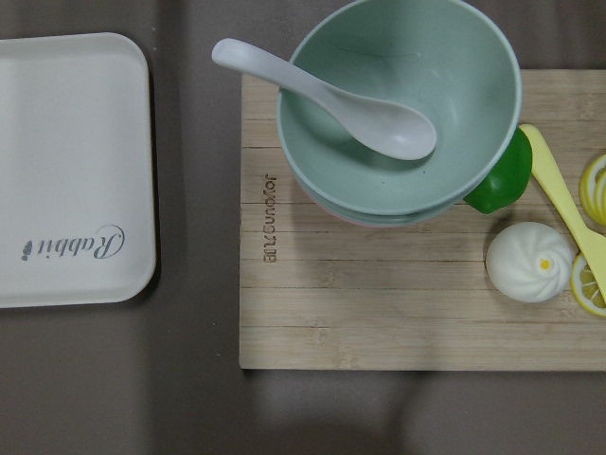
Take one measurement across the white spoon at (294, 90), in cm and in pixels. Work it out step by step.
True span ≈ 15.1 cm
Edge pixels: (212, 58), (435, 146)
Span in the image = √((435 − 212)² + (146 − 58)²) = 240 px
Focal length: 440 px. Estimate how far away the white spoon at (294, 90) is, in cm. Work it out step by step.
Distance = focal length × true span / span in the image = 440 × 15.1 / 240 = 27.7 cm
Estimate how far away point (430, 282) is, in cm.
35.0
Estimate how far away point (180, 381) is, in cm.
36.1
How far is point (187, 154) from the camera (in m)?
0.368
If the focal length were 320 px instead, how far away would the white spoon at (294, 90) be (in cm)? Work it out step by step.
Distance = focal length × true span / span in the image = 320 × 15.1 / 240 = 20.1 cm
